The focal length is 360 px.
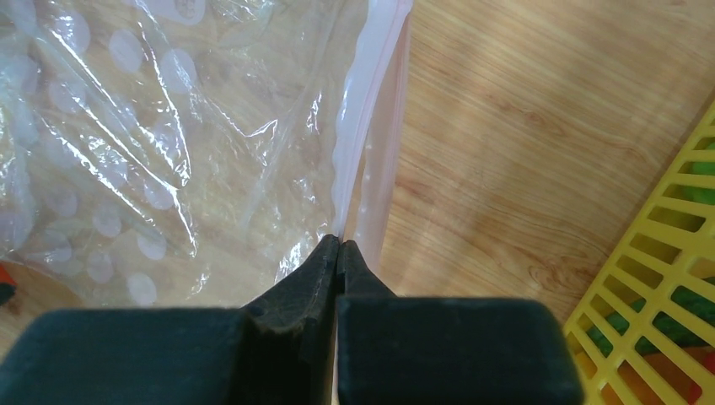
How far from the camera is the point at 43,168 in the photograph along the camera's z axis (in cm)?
26.8

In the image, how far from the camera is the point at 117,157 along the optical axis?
0.260m

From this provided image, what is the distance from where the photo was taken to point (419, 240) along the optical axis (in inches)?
9.77

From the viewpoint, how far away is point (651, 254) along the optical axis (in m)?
0.197

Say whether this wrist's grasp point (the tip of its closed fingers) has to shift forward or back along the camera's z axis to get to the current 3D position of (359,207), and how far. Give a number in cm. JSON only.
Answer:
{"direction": "forward", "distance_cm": 10.2}

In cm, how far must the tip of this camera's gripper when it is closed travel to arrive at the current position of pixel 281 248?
12.2

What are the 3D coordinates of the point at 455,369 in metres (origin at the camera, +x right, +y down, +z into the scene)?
(0.009, 0.014, 0.031)

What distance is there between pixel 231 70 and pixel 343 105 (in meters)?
0.078

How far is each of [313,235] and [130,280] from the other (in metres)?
0.153

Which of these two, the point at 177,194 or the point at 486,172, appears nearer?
the point at 486,172

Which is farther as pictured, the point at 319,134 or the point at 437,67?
the point at 319,134

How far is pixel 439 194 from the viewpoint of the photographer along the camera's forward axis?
0.788 feet

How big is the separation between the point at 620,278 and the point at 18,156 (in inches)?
16.42

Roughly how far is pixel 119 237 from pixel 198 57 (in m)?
0.148

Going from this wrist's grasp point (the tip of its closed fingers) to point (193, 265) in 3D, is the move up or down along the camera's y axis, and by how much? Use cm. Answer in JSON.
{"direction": "down", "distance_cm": 3.1}

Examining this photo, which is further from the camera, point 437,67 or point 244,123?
point 244,123

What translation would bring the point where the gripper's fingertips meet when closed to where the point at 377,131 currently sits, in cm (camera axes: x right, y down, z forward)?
(2.1, -6.4, 9.1)

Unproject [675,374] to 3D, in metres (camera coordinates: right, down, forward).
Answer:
(0.139, 0.075, 0.155)

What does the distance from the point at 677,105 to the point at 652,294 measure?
11.8 centimetres

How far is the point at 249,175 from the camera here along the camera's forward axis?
0.825 feet

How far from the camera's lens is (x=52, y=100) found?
0.256 m

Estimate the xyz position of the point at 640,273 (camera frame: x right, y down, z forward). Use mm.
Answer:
(159, 41, 199)

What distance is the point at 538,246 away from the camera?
0.788 ft

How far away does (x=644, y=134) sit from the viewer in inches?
8.61

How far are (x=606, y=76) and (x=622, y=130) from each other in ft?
0.113
